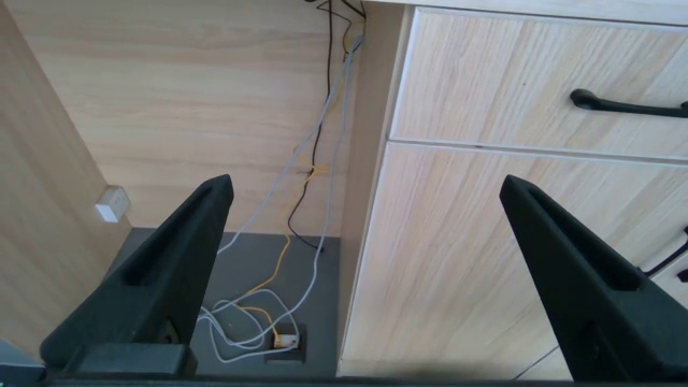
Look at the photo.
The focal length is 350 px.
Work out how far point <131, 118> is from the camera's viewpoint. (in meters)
About 0.962m.
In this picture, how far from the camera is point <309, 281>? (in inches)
Its depth is about 46.6in.
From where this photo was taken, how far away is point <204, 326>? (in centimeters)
Point <204, 326> sits about 110.0cm away.
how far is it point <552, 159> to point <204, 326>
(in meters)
Around 1.045m.
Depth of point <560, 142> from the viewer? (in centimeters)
Depth: 32.5cm.
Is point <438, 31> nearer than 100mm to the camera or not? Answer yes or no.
no
